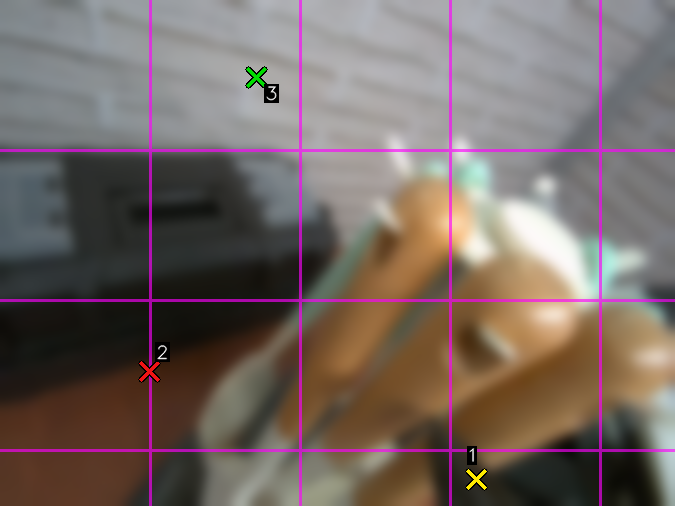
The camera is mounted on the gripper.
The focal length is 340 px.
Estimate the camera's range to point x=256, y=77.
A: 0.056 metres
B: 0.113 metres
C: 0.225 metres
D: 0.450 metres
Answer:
D
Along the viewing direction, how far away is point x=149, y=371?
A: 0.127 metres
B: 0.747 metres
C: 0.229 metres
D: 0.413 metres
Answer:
D
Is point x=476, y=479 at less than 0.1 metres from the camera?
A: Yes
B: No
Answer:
A
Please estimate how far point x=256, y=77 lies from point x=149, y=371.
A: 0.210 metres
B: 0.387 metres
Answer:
B
